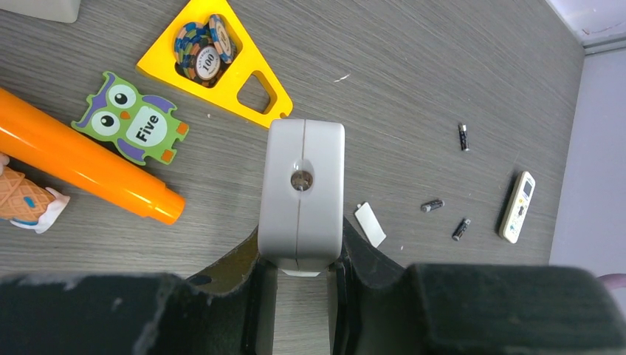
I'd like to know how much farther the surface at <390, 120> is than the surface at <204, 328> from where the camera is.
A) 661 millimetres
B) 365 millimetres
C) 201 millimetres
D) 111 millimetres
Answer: B
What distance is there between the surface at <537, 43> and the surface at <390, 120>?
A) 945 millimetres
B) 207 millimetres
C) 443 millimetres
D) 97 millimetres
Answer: C
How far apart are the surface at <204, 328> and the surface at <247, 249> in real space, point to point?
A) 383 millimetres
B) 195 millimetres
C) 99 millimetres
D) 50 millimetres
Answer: D
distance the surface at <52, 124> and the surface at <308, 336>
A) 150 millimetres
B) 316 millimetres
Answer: B
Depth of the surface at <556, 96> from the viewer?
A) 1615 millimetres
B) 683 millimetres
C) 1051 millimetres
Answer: B
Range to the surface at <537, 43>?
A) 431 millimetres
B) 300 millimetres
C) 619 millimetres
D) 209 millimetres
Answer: C
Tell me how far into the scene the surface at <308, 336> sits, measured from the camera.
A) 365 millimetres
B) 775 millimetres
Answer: A
